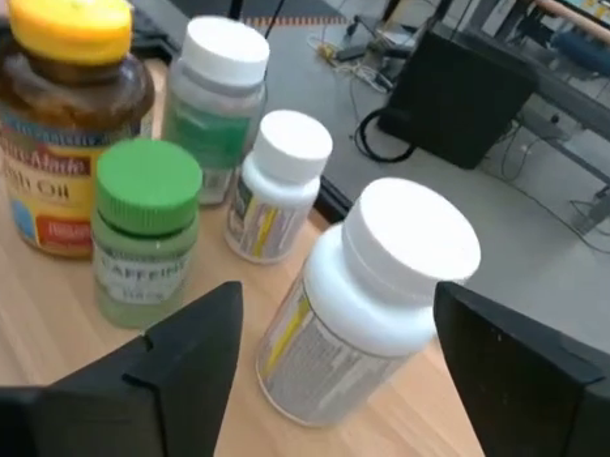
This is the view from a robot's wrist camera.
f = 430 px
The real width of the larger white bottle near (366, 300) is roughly 6.0 cm.
